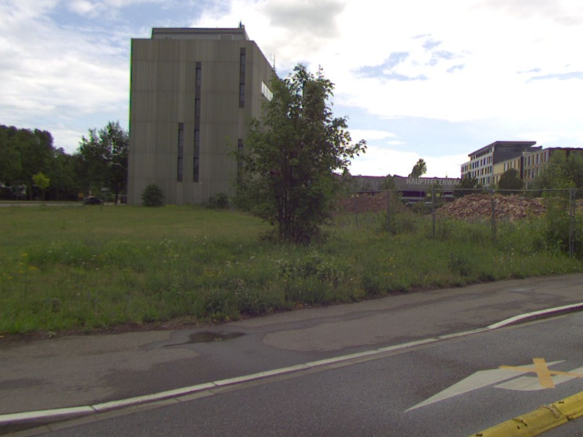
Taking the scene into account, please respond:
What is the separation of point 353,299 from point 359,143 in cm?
863

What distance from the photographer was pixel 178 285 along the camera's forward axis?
831cm

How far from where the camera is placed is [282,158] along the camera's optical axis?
17787mm

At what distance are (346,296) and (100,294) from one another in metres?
3.51

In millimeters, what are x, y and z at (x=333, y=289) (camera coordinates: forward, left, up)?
(8814, -661, -1049)

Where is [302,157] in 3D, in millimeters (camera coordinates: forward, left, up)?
(16250, -352, 1664)

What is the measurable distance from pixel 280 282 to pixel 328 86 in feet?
33.2

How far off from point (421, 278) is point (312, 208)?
21.3 feet

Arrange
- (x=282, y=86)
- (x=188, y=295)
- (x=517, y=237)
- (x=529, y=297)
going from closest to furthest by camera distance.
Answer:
(x=188, y=295), (x=529, y=297), (x=282, y=86), (x=517, y=237)

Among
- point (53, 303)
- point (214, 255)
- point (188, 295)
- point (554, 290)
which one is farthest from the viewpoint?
point (214, 255)

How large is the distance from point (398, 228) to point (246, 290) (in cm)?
1678

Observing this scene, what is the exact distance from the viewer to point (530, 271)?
12.0 meters

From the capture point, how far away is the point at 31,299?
7711mm

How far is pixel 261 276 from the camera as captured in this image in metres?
8.87

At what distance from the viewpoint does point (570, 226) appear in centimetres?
1448

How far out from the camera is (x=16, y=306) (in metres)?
7.35

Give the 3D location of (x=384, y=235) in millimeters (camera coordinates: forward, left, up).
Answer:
(20838, -3472, -611)

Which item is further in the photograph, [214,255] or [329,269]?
[214,255]

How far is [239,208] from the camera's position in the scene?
646 inches

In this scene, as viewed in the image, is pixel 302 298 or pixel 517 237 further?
pixel 517 237

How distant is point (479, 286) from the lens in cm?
1020

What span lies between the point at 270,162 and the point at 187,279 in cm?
881
